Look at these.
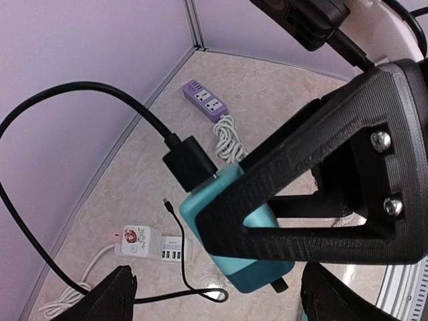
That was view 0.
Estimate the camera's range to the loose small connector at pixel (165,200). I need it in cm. Depth: 51.3 cm.
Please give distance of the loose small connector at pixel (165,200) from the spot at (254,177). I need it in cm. That's roughly 46.8 cm.
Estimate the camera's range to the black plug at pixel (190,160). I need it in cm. Around 8.8 cm.
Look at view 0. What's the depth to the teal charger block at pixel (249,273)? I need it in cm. I'd say 7.9 cm.
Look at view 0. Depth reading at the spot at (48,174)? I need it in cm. Close to 45.8 cm.
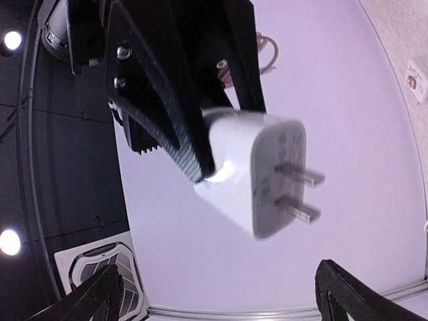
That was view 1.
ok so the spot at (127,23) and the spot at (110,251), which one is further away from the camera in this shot The farther one is the spot at (110,251).
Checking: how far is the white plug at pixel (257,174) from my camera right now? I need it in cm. I'd say 7.3 cm.
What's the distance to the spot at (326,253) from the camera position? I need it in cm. About 54.8 cm.
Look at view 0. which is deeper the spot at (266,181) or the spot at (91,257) The spot at (91,257) sits farther back.
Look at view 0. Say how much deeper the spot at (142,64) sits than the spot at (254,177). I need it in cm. That's about 56.5 cm.
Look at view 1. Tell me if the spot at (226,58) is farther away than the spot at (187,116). yes
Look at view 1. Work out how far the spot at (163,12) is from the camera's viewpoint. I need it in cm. About 7.1 cm from the camera.
